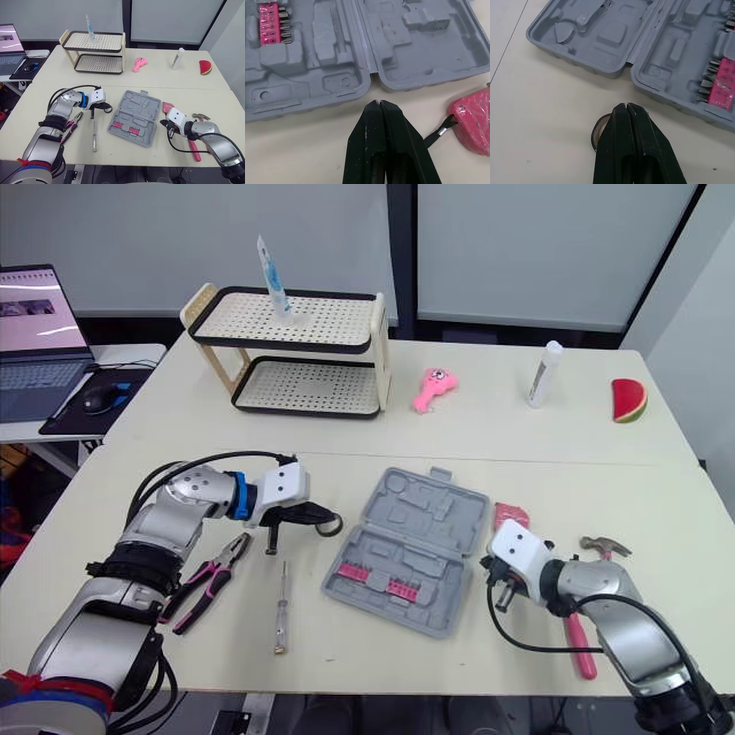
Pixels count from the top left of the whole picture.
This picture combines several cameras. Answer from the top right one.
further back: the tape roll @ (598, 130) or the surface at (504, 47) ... surface at (504, 47)
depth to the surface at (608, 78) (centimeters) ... 15.5
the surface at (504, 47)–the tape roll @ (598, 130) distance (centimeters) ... 17.0
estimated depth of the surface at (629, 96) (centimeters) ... 14.6
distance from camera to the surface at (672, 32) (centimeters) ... 15.8
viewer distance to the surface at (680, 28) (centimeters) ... 16.0
